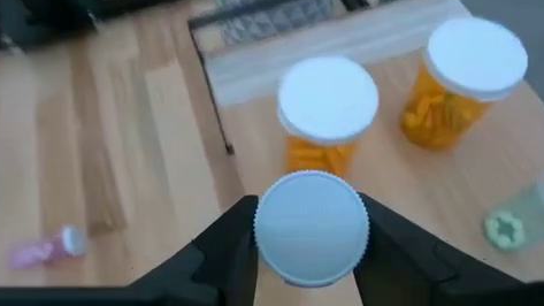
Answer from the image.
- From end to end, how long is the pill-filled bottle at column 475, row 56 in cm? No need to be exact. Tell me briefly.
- I'd put the pill-filled bottle at column 475, row 56 at 7 cm.
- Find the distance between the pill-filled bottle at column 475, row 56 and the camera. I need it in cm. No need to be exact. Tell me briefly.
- Depth: 17 cm.
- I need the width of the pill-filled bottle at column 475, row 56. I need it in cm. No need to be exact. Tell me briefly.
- Approximately 4 cm.
